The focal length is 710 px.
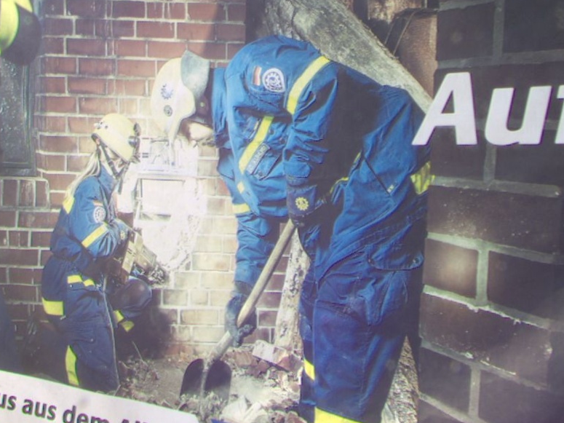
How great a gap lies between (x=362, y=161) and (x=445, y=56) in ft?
0.93

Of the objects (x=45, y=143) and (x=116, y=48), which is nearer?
(x=116, y=48)

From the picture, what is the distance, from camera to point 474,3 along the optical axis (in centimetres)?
152

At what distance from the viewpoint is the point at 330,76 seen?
70.9 inches

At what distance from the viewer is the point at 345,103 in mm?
1673

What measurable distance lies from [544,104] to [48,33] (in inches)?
57.3

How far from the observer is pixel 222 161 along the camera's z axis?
195 centimetres

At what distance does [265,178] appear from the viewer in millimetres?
1838

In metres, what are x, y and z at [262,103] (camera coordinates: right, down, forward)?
(-0.05, -0.27, 1.85)

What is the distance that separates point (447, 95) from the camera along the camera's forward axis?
157cm

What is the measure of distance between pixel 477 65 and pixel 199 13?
759 millimetres

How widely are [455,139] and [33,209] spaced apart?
1.33 meters

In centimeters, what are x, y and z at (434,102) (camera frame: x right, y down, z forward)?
(33, -23, 160)

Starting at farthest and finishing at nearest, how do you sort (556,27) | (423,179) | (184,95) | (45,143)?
(45,143), (184,95), (423,179), (556,27)

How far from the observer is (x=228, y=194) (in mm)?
1912

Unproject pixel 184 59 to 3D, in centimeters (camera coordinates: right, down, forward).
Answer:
(-28, -41, 197)

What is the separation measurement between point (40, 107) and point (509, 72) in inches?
54.7

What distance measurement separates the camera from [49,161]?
7.17 ft

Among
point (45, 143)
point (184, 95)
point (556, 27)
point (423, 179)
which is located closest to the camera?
point (556, 27)

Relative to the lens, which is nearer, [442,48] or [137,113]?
[442,48]

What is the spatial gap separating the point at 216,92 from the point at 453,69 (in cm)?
65

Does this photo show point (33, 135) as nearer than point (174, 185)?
No

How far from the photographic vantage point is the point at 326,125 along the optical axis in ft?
5.55
